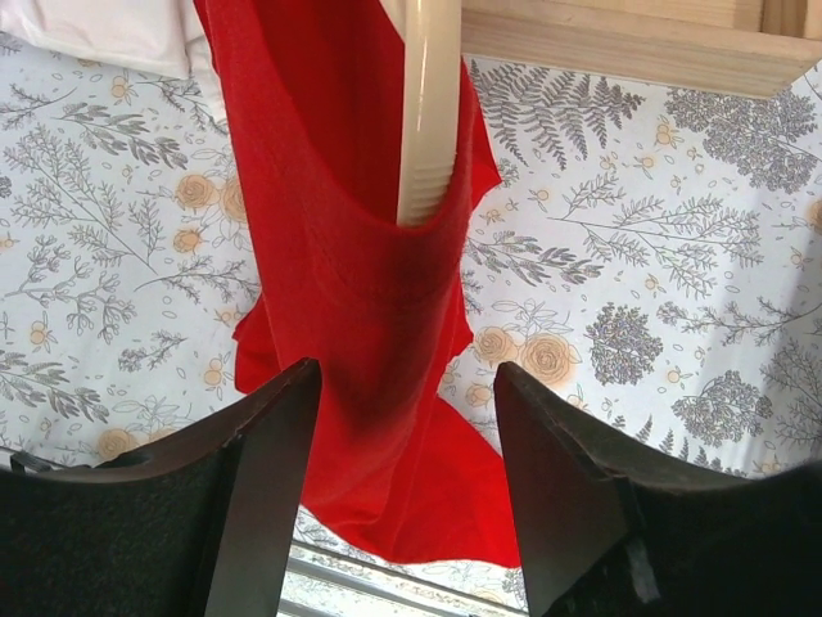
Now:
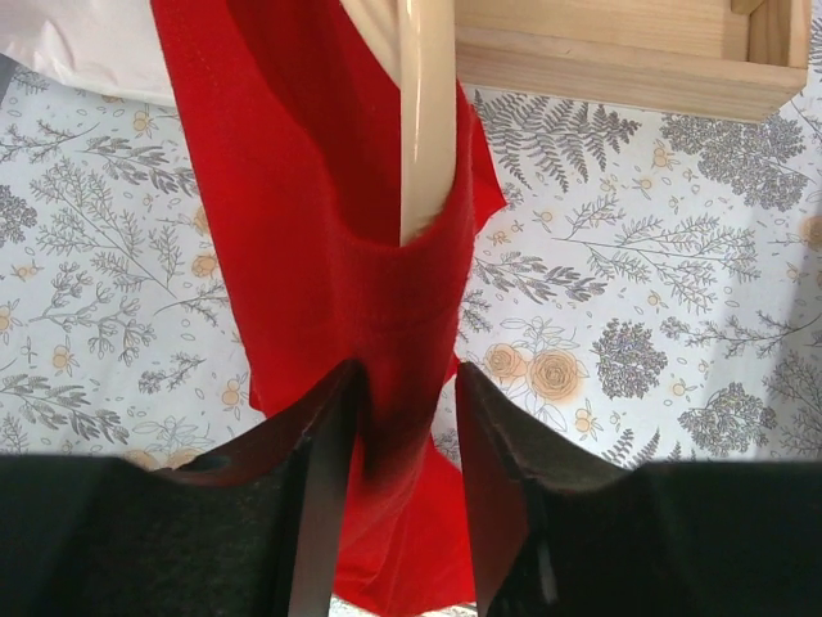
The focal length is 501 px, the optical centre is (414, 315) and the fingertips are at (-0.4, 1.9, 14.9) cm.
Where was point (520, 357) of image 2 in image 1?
[511, 341]
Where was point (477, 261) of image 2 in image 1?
[469, 241]
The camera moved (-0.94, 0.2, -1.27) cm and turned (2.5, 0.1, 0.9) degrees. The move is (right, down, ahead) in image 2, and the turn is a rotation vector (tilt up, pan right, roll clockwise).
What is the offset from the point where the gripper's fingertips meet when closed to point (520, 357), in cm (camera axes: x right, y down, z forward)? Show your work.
Same point in image 1: (511, 341)
Lens distortion: small
With the camera's turn undone = (511, 341) rotated by (-2.5, -0.1, -0.9) degrees = (511, 361)
Disparity in x = 511 - 520 = -9 px, too small to triangulate
Estimated depth ~ 39.2 cm
Right of the camera = (x - centre x) * depth / focal length = (520 - 414) * 39.2 / 501 = 8.3 cm
Down from the camera = (y - centre y) * depth / focal length = (357 - 315) * 39.2 / 501 = 3.3 cm
From the fingertips = (right, down, depth) - fingertips = (8.3, 3.3, 39.2) - (-0.4, 1.9, 14.9) = (8.7, 1.4, 24.3) cm
Would the fingertips close on that exact spot? no
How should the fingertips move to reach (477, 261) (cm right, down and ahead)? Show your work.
Same point in image 1: (469, 241)
Lens distortion: small
With the camera's turn undone = (469, 241) rotated by (-2.5, -0.1, -0.9) degrees = (467, 262)
Disparity in x = 467 - 477 = -10 px
Pixels from centre = 467 - 414 = 53 px
Depth = (focal length * move right - pixels from centre * move ahead) / disparity = (501 * (-0.94) - 53 * (-1.27)) / (-10) = (-470.94 - (-67.31)) / (-10) = -403.63 / (-10) = 40.4 cm
Right of the camera = (x - centre x) * depth / focal length = (477 - 414) * 40.4 / 501 = 5.1 cm
Down from the camera = (y - centre y) * depth / focal length = (261 - 315) * 40.4 / 501 = -4.4 cm
From the fingertips = (right, down, depth) - fingertips = (5.1, -4.4, 40.4) - (-0.4, 1.9, 14.9) = (5.5, -6.3, 25.5) cm
Would the fingertips close on that exact spot? no
